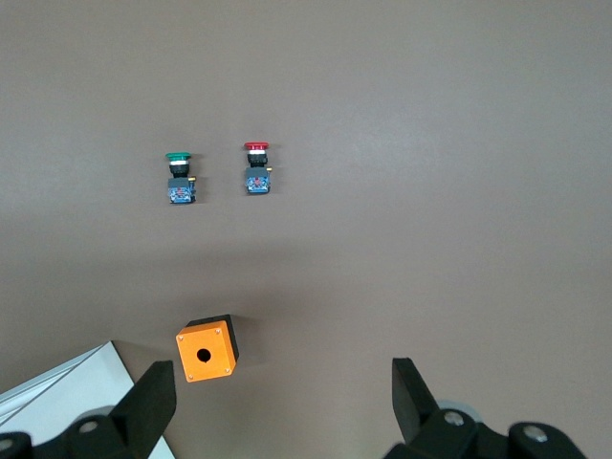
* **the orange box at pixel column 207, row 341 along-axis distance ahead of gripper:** 38.8 cm
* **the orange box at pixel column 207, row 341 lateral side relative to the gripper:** Left
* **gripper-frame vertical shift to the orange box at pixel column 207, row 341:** Down: 15.6 cm
